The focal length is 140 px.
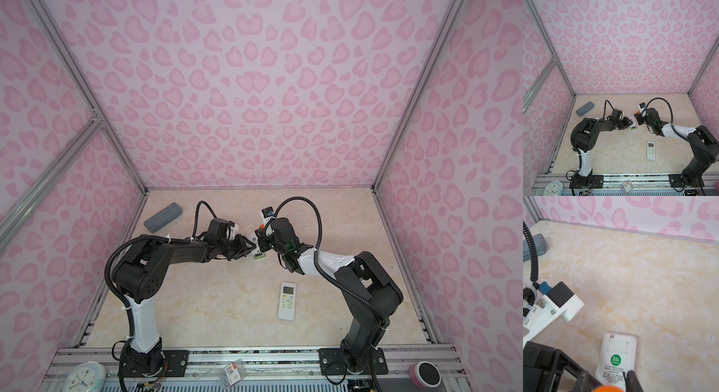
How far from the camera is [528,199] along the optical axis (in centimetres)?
53.8

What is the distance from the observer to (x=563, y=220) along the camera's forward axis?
21.90 inches

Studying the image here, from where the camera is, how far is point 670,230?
405mm

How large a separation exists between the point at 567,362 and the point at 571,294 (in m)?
0.08

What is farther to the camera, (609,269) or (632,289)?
(609,269)

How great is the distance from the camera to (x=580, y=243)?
420 millimetres

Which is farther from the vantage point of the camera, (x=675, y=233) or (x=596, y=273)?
(x=675, y=233)

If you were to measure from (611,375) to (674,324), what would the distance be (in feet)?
0.42

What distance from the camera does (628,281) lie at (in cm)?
30.6

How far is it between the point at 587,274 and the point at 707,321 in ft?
0.83

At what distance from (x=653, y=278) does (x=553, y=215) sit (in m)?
0.51

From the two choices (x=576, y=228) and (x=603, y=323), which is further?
(x=576, y=228)

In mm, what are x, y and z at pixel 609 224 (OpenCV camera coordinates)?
(-41, -217, 475)

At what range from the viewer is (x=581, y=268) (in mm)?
350

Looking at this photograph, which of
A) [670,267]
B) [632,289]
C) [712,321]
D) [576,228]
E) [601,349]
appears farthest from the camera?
[576,228]

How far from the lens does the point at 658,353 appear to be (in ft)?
0.71

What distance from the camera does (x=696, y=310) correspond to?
25.3 centimetres

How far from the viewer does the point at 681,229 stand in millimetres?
391

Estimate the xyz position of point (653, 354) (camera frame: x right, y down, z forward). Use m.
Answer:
(0.048, 0.087, 0.216)

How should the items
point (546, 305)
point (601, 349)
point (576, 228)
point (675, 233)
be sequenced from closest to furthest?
1. point (546, 305)
2. point (601, 349)
3. point (675, 233)
4. point (576, 228)

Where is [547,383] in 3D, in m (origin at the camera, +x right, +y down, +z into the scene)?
(-0.067, 0.076, 0.116)

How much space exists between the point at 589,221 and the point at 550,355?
1.580 feet

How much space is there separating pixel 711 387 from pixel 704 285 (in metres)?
0.16
